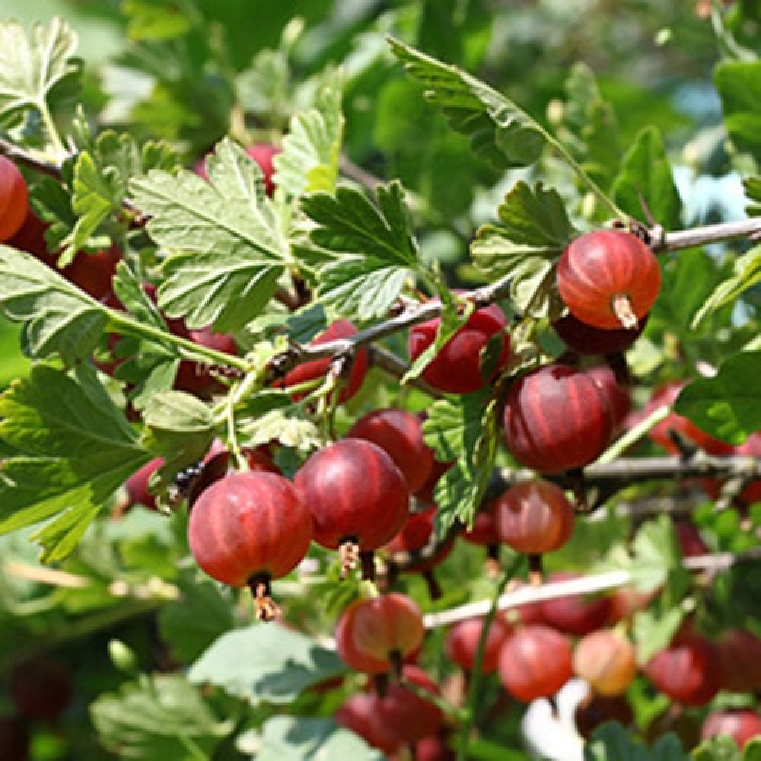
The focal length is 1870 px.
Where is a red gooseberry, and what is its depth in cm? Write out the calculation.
Pixel: (250, 531)
Endpoints: (245, 472), (259, 617)
Size in the image = √((259 − 245)² + (617 − 472)²) = 146 px
Real size ≈ 2.2 cm
Distance = focal length × real size / size in the image = 1870 × 2.2 / 146 = 28.2 cm
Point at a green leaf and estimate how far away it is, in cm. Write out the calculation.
Pixel: (215, 239)
Endpoints: (218, 143), (232, 329)
Size in the image = √((232 − 218)² + (329 − 143)²) = 187 px
Real size ≈ 3.1 cm
Distance = focal length × real size / size in the image = 1870 × 3.1 / 187 = 31.0 cm
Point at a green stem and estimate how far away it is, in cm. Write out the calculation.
Pixel: (175, 341)
Endpoints: (101, 305), (250, 369)
Size in the image = √((250 − 101)² + (369 − 305)²) = 162 px
Real size ≈ 2.6 cm
Distance = focal length × real size / size in the image = 1870 × 2.6 / 162 = 30.0 cm
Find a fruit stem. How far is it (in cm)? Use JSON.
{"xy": [264, 598], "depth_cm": 28.6}
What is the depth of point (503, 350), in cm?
31.2
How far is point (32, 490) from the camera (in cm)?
30.0
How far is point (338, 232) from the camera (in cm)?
30.5
